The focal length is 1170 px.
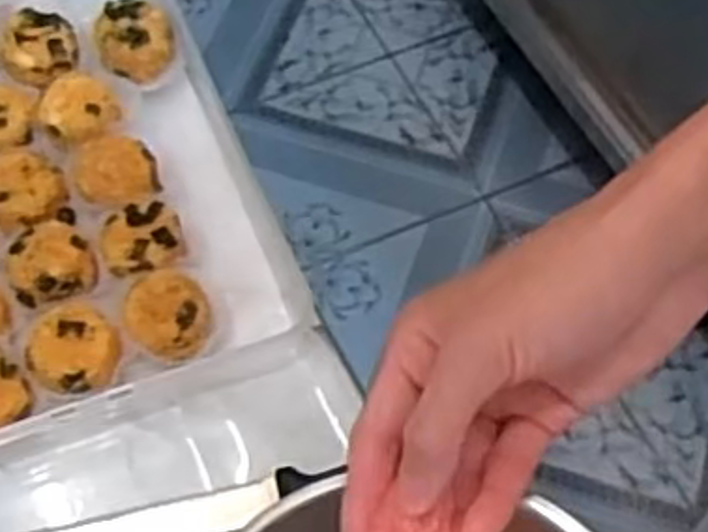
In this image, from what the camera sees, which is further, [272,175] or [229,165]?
[272,175]

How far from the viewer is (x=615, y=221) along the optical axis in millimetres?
393

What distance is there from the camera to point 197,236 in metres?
0.69

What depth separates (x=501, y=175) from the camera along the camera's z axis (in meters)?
1.70

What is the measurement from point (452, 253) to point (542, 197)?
0.532ft

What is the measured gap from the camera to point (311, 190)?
1.66 metres

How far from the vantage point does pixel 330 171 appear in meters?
1.69

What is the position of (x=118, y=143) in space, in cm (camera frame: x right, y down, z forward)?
(-13.6, -7.1, 67.9)

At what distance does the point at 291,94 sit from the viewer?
1766 mm

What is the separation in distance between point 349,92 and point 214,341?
3.859 feet

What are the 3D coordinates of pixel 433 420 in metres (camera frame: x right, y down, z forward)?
(0.027, 0.052, 0.397)

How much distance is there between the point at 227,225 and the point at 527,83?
1.18 m

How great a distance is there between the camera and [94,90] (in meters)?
0.70

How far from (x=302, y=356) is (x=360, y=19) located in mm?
1286

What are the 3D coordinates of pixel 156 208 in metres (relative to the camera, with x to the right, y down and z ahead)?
(-0.110, -0.032, 0.656)

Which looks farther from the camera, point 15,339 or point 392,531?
point 15,339

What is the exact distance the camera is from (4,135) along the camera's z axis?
0.69 meters

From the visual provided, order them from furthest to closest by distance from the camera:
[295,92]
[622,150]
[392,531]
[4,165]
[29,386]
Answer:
[295,92] > [622,150] > [4,165] > [29,386] > [392,531]

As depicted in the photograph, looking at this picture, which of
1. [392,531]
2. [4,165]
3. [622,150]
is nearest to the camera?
[392,531]

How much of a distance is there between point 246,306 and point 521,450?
0.26m

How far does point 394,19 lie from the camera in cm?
184.7

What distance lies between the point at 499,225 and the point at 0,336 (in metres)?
1.11

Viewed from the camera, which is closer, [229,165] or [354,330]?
[229,165]
